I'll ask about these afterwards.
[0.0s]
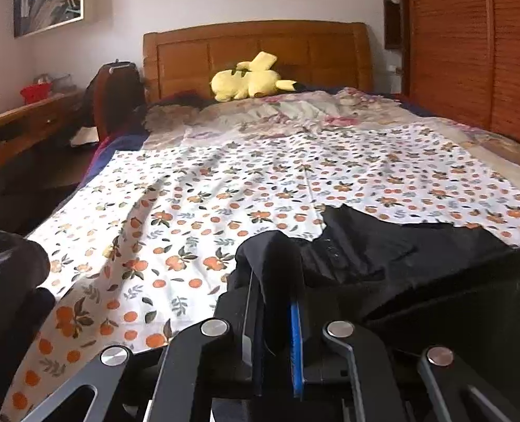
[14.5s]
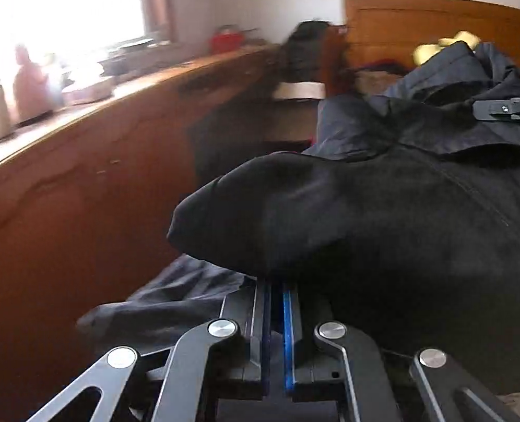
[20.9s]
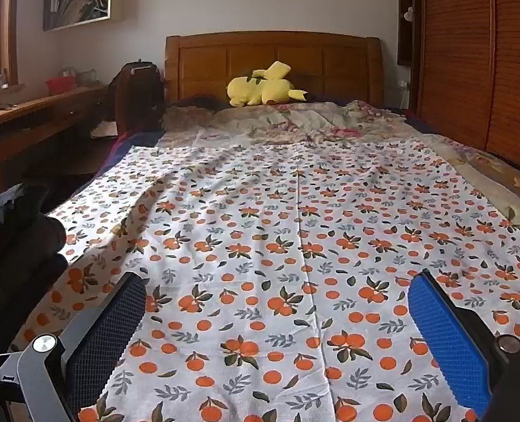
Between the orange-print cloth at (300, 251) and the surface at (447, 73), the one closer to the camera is the orange-print cloth at (300, 251).
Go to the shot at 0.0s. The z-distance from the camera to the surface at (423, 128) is 1050 mm.
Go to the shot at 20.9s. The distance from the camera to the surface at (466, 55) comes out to 1167 mm.
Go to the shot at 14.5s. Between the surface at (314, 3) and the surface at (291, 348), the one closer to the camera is the surface at (291, 348).
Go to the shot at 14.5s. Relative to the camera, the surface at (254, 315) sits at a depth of 89 mm.
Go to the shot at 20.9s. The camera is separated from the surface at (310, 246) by 613 mm.
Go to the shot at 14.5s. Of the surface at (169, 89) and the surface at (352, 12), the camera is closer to the surface at (169, 89).
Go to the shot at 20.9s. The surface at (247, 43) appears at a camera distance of 1915 mm.
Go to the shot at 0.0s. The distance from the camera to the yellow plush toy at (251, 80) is 1719 mm.
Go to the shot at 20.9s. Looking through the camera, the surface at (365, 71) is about 1980 mm away.
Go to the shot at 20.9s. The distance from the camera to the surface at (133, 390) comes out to 299 mm.
